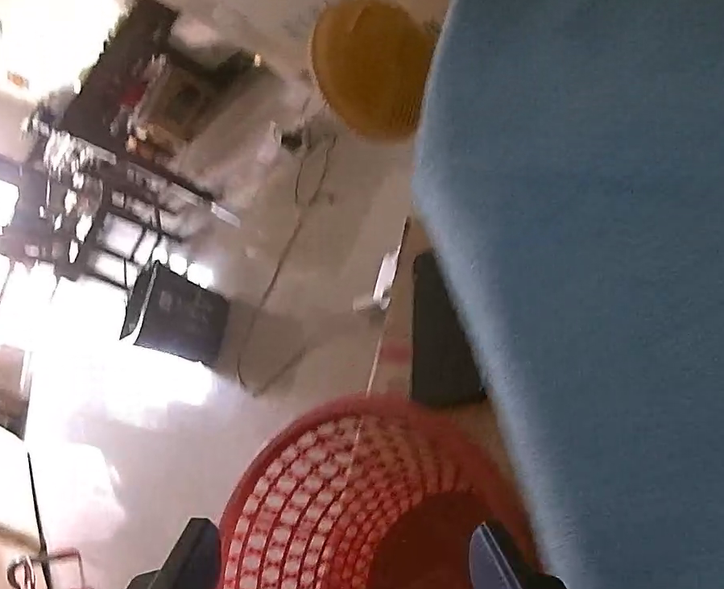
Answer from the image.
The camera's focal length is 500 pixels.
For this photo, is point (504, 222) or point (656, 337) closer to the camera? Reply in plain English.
Comparing point (504, 222) and point (656, 337), the smaller distance from the camera belongs to point (656, 337).

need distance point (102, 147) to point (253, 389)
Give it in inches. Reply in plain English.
The actual distance between point (102, 147) and point (253, 389) is close to 50.5 inches.

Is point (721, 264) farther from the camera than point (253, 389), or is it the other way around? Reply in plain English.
Comparing how far point (721, 264) and point (253, 389) are from the camera, the farther is point (253, 389).

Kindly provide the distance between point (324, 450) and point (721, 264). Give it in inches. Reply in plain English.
distance from point (324, 450) to point (721, 264) is roughly 10.0 inches

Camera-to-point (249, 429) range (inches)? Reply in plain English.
The camera is separated from point (249, 429) by 49.7 inches.

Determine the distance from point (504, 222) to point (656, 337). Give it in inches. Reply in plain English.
From point (504, 222) to point (656, 337) it is 2.6 inches.

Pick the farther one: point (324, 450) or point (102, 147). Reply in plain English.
Of point (324, 450) and point (102, 147), the more remote from the camera is point (102, 147).

